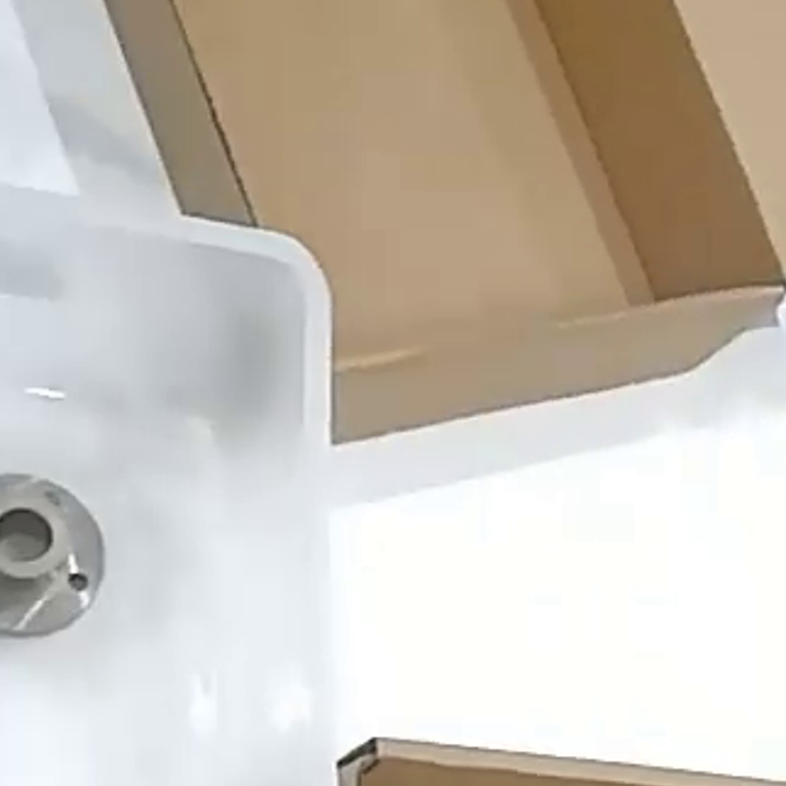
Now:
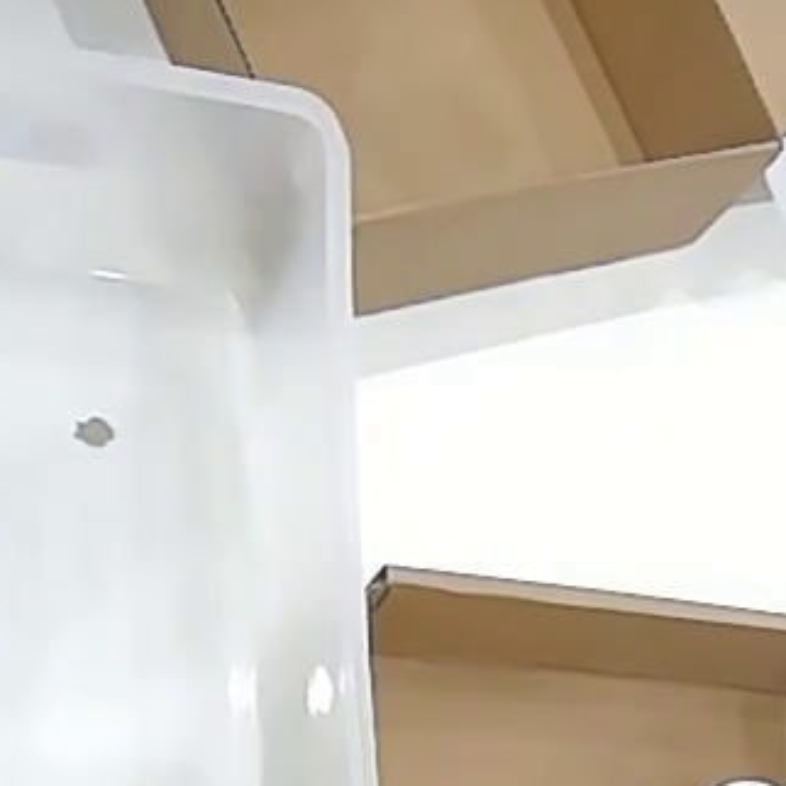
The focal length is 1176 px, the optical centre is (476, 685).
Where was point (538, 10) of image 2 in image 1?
[548, 119]
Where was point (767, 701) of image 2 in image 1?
out of view
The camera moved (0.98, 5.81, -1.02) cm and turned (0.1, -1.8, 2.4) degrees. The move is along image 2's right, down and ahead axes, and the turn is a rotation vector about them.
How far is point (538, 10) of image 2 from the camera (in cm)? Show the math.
Match in image 1: (548, 119)
Lens distortion: too large to triangulate
Depth by eye ≈ 54.4 cm
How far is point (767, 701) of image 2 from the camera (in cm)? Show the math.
Match in image 1: out of view, so can't triangulate
Depth by eye ≈ 49.6 cm
